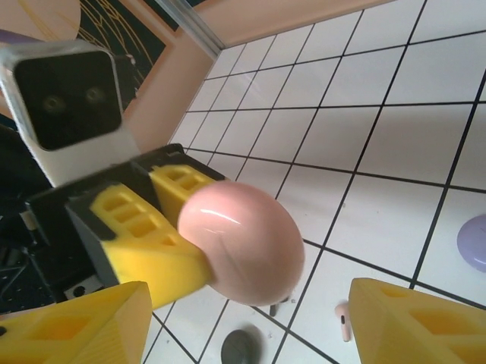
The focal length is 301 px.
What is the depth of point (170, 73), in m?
0.79
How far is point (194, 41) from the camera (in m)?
0.82
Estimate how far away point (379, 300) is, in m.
0.07
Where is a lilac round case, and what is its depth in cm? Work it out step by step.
Pixel: (474, 241)
Edge pixels: (471, 219), (471, 265)
Apparent size = 265 - 219 = 46 px
True size ≈ 3.9 cm
Depth = focal length * true size / apparent size = 301 * 3.9 / 46 = 25.5 cm
